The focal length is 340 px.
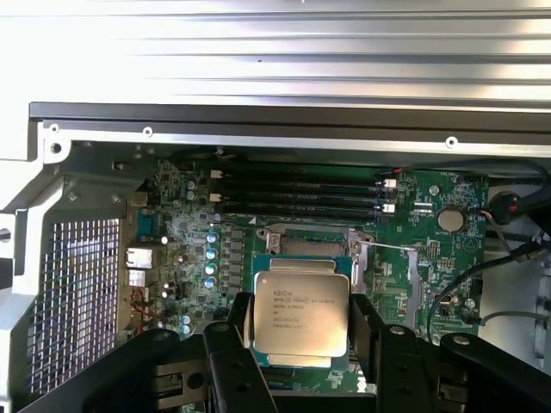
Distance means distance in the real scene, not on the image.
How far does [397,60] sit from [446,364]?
0.29 meters

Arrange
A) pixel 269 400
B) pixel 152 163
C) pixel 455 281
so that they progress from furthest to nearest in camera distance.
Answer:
1. pixel 152 163
2. pixel 455 281
3. pixel 269 400

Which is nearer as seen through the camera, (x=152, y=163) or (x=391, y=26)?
(x=152, y=163)

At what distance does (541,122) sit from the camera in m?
0.14

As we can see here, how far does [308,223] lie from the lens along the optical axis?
303 millimetres

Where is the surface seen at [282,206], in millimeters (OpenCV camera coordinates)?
(7, -4, 305)

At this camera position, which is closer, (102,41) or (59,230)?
(59,230)

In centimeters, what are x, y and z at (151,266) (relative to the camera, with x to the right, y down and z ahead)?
(-10.8, 4.9, 29.5)

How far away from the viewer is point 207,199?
312 millimetres

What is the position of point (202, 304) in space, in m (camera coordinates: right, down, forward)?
(-0.068, 0.088, 0.318)

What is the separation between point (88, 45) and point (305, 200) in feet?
0.91

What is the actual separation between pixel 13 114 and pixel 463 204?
319mm

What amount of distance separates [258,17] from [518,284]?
34.5 centimetres

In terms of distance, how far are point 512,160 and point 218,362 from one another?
0.21 metres

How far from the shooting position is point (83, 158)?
0.640 feet

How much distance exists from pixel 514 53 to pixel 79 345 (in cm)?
43.2

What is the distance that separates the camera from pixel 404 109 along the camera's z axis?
5.73 inches

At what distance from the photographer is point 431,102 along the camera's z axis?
12.19 inches

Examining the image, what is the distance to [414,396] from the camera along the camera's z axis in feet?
0.24

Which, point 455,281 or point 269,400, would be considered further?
point 455,281

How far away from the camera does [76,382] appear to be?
8.0 centimetres

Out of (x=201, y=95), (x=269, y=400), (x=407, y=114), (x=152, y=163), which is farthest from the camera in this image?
(x=201, y=95)

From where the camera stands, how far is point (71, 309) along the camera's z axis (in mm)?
227
